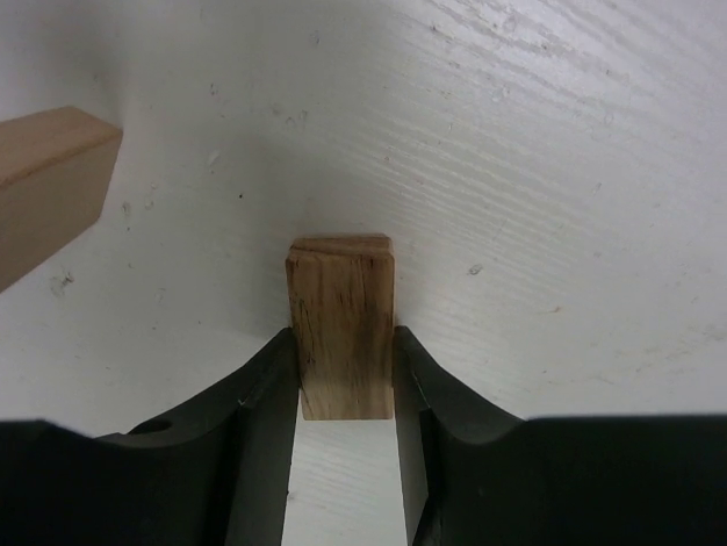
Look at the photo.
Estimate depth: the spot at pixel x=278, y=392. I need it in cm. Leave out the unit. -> 10.8
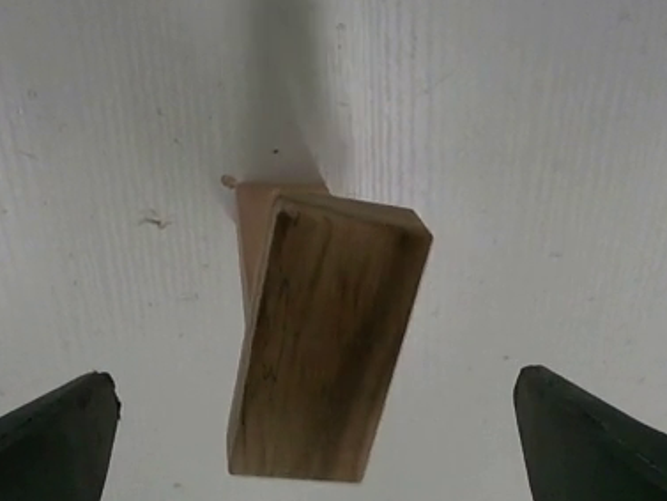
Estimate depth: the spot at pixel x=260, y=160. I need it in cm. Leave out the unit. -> 22.4
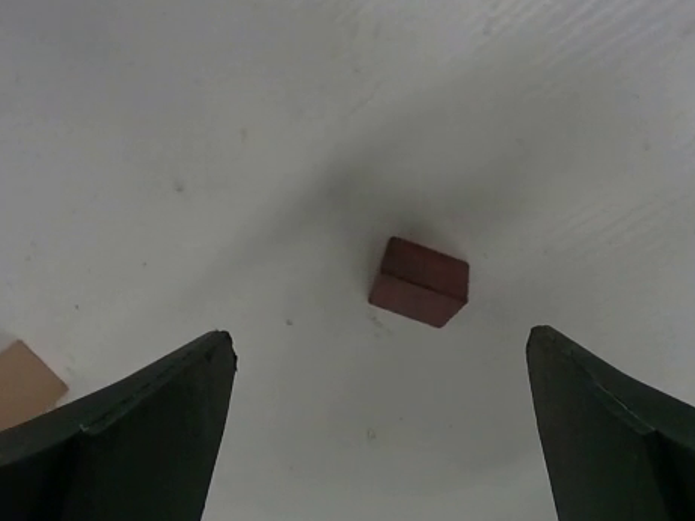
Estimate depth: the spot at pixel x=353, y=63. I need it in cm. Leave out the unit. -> 18.5
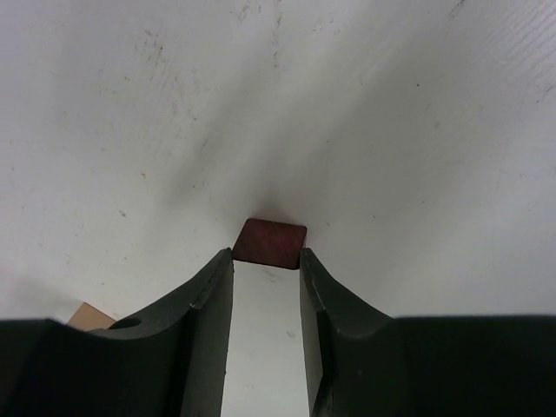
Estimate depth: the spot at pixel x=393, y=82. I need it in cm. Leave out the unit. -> 11.7
